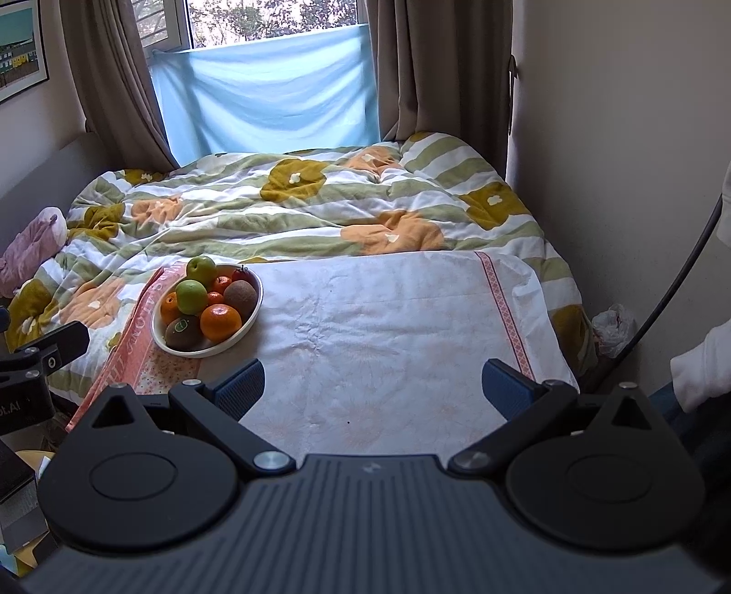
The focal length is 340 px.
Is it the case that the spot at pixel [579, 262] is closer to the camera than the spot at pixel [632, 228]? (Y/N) N
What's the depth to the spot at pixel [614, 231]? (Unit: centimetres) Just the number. 78.8
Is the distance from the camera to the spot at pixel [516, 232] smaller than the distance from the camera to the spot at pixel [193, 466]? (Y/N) N
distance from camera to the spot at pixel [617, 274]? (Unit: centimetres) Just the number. 79.0
